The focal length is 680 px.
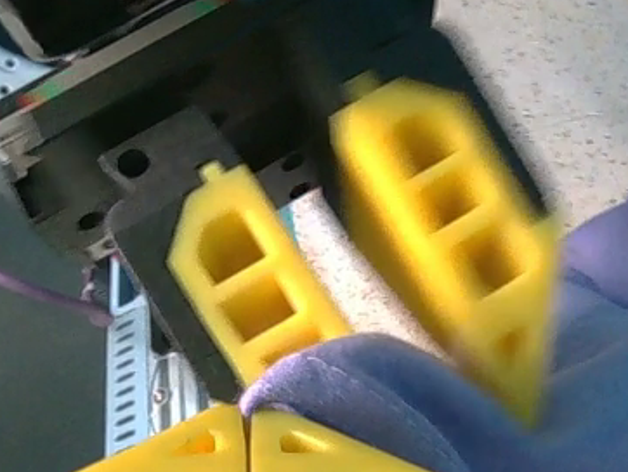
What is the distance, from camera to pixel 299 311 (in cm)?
11.3

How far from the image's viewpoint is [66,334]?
0.546m

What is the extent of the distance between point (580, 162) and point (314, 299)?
317 mm

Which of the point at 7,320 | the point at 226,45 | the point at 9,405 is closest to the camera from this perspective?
the point at 226,45

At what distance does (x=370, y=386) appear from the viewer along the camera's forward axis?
9.5 cm

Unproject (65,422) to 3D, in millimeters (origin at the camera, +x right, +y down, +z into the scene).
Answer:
(-186, 140, 499)

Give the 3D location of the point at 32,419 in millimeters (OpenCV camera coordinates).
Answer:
(-220, 144, 519)

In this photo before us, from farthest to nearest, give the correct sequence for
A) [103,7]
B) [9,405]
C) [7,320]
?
[7,320] > [9,405] > [103,7]

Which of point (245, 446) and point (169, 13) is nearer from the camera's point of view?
point (245, 446)

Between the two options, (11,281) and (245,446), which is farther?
(11,281)

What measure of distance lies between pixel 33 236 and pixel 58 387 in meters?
0.185

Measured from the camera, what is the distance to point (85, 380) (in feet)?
1.668

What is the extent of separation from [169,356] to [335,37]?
38.4 centimetres

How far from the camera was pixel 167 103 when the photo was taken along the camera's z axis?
12.6cm

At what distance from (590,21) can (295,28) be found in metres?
0.362

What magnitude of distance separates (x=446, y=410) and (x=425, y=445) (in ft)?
0.054

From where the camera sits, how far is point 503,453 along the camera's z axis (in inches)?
4.64

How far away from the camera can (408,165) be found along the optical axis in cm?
12.9

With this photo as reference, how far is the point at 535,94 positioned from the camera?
0.424 m

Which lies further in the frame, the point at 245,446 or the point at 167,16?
the point at 167,16

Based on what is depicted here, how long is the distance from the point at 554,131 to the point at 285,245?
332 mm

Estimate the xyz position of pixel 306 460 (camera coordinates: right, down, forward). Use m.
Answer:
(-0.001, 0.025, 0.077)

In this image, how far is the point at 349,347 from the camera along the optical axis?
10.4 cm
